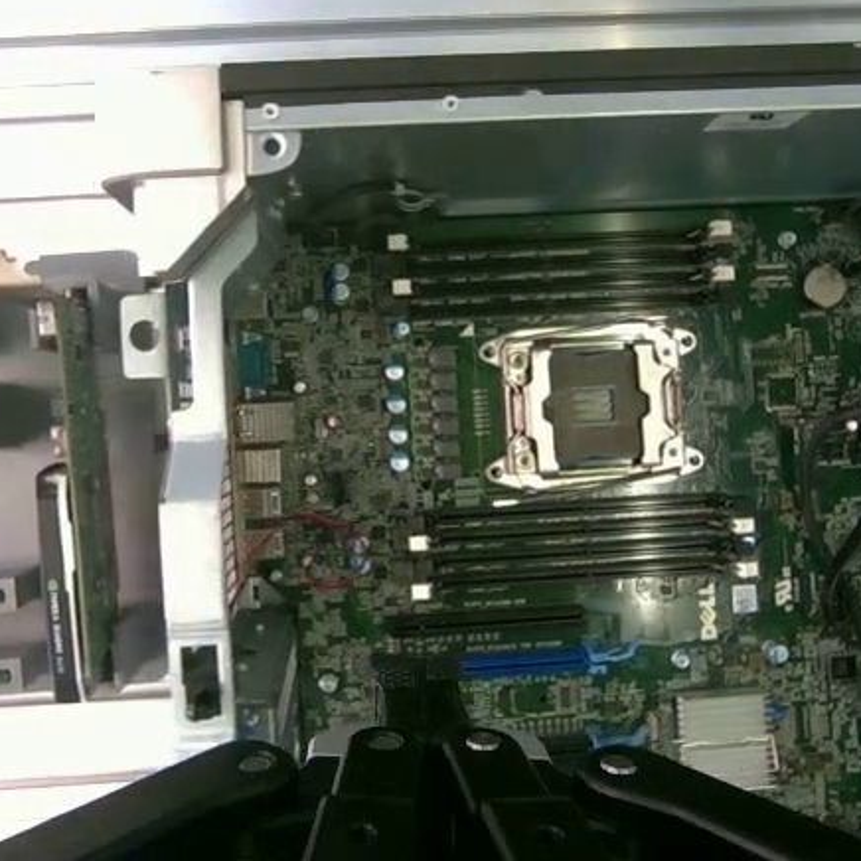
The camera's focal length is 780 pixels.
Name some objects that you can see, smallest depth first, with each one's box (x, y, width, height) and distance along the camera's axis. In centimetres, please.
- black cable: [296, 180, 138, 43], 32.5 cm
- blue plastic part: [460, 642, 182, 37], 35.7 cm
- blue plastic part: [587, 725, 61, 25], 36.1 cm
- silver CPU socket: [480, 322, 225, 170], 36.2 cm

